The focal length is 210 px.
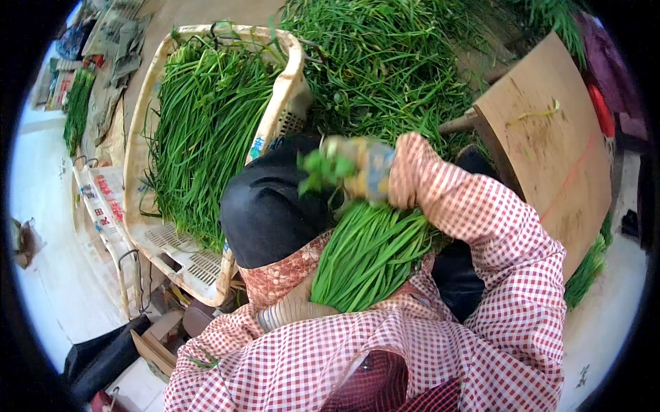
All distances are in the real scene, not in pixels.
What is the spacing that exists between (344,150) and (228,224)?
182 mm

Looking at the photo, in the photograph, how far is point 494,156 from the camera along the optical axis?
1.064 ft

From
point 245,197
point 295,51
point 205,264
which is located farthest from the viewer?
point 205,264

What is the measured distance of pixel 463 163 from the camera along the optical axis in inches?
25.15

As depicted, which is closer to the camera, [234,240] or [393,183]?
[393,183]

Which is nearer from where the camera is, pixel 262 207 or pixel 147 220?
pixel 262 207

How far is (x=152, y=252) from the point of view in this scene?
471mm

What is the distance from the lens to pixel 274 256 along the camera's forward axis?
0.282 metres

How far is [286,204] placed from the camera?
28.6cm

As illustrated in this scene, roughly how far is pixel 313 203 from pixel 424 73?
0.546 metres

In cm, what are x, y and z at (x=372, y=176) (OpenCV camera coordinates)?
(4.5, -2.8, 23.3)

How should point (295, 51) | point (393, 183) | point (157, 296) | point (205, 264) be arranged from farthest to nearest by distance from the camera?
1. point (157, 296)
2. point (205, 264)
3. point (295, 51)
4. point (393, 183)

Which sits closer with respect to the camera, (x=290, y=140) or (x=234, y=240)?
(x=234, y=240)

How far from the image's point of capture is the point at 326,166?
0.251 m

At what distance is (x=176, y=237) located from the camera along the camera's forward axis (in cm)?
61.4

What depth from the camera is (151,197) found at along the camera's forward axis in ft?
1.804

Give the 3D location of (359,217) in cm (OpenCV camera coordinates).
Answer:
(3.9, 2.3, 29.7)

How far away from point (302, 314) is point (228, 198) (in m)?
0.190

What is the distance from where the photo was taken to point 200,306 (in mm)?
575

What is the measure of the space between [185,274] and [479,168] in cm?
101.1

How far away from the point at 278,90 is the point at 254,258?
0.918 feet

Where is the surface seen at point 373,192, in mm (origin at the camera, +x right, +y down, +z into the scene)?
(48, -11, 241)

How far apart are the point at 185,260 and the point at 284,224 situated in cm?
51.1
